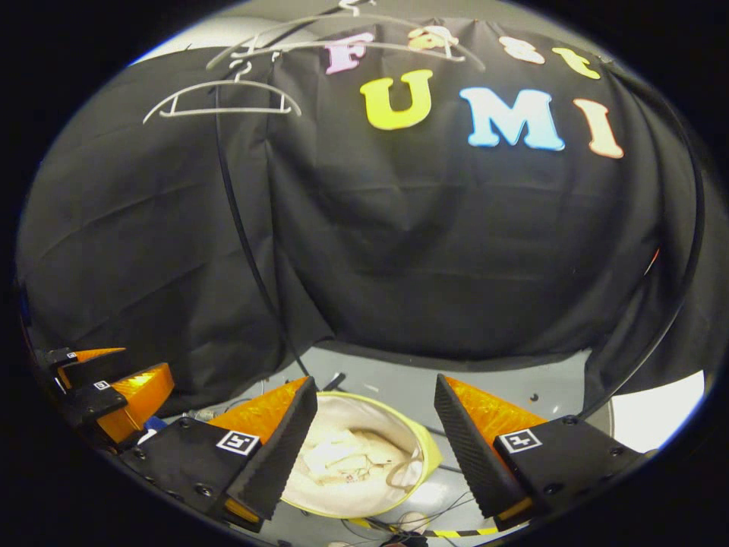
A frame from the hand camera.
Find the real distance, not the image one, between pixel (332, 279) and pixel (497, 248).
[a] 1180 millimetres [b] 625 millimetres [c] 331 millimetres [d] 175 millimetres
b
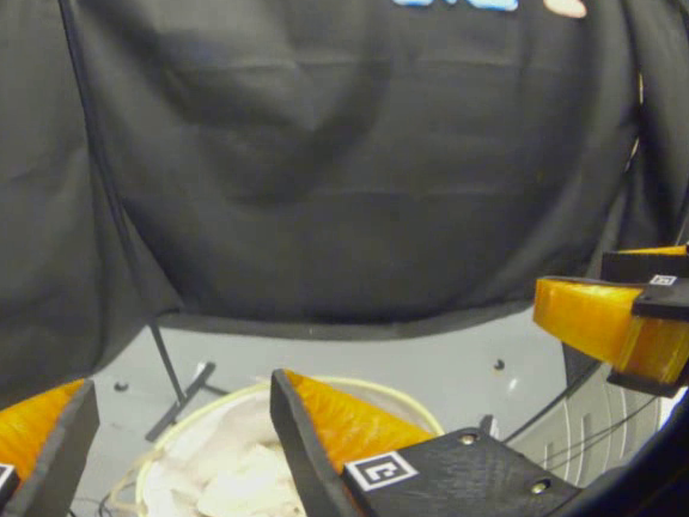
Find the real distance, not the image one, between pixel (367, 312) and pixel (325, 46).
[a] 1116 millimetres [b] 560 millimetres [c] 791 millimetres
b
